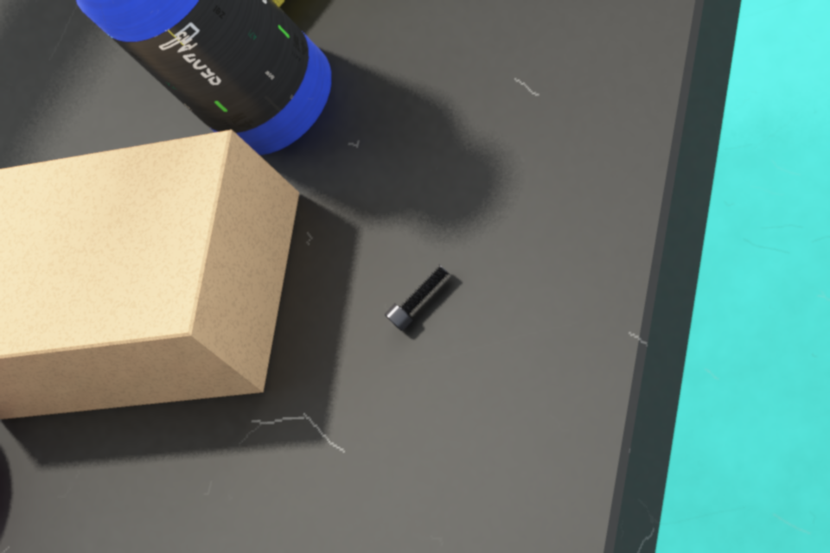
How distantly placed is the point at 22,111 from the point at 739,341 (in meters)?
0.796

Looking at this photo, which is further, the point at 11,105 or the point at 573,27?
the point at 11,105

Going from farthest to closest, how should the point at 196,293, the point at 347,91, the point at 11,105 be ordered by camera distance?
1. the point at 11,105
2. the point at 347,91
3. the point at 196,293

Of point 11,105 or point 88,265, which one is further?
point 11,105

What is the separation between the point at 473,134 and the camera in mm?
730

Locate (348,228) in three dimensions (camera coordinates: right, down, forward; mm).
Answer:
(-21, -16, 737)

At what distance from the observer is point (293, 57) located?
0.752m

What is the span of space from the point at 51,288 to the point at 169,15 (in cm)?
9.6

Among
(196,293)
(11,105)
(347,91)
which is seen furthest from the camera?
(11,105)

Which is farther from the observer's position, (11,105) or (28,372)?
(11,105)

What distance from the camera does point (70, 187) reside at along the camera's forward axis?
746 millimetres

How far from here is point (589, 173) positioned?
699mm

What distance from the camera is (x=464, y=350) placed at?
0.691m

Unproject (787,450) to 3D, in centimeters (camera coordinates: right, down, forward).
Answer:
(24.2, 11.3, 148.6)

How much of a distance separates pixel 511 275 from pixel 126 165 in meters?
0.134

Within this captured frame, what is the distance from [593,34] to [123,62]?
19.3cm

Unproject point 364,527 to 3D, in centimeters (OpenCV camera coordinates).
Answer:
(-1.5, 7.5, 67.9)

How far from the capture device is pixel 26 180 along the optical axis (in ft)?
2.486

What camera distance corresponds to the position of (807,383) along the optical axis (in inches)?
59.12

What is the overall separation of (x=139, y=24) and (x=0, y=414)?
0.149 metres

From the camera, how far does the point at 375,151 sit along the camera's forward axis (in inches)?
29.40

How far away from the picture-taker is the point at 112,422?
2.454ft

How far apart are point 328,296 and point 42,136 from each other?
16.0 cm
